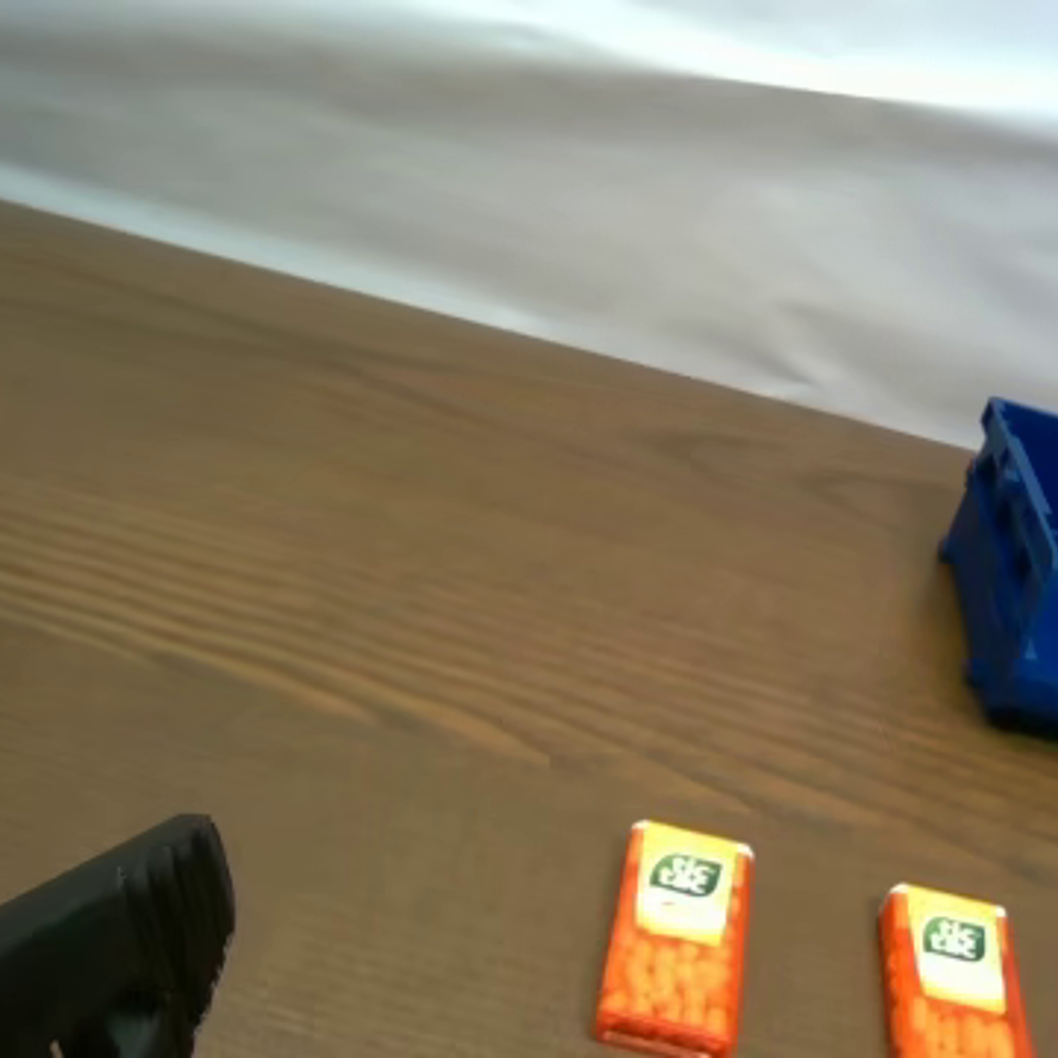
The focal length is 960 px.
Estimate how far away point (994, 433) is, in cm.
44.2
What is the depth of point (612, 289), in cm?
59.7
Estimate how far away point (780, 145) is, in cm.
53.7
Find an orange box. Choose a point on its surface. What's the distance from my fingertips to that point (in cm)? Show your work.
Where the fingertips would meet: at (672, 884), depth ≈ 9.6 cm
Orange box: at (680, 924), depth ≈ 27.2 cm
Forward = object depth - fingertip depth = 27.2 - 9.6 = 17.6 cm
Right of the fingertips ≈ 0.3 cm
Down from the fingertips ≈ 7.7 cm
Straight-line distance = √(forward² + right² + down²) = √(17.6² + 0.3² + 7.7²) = 19.2 cm
